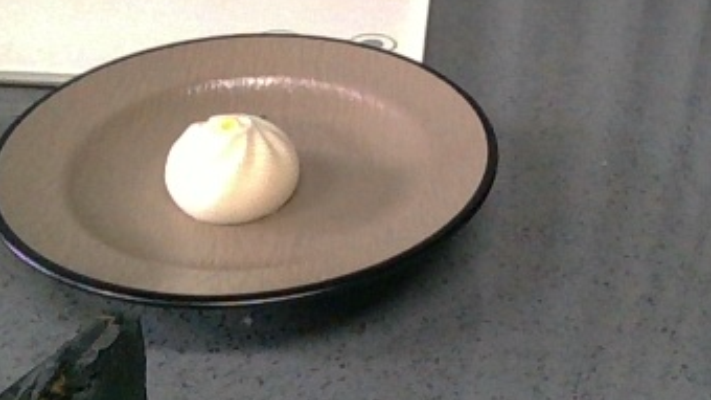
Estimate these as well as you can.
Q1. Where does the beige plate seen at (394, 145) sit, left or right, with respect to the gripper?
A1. Left

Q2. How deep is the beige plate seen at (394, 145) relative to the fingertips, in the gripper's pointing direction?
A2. 27.4 cm

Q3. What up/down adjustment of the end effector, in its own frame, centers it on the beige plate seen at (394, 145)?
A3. Down: 13.0 cm

